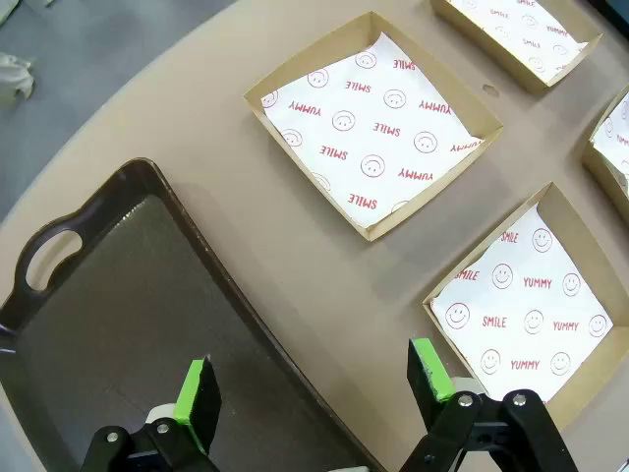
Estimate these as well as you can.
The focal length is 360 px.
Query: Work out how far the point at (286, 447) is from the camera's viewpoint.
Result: roughly 22.3 centimetres
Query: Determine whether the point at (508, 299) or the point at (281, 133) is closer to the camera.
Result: the point at (508, 299)
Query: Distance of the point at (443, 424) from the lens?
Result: roughly 8.3 centimetres
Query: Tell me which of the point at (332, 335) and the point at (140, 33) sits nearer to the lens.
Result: the point at (332, 335)
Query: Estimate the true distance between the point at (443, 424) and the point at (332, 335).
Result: roughly 15.7 centimetres
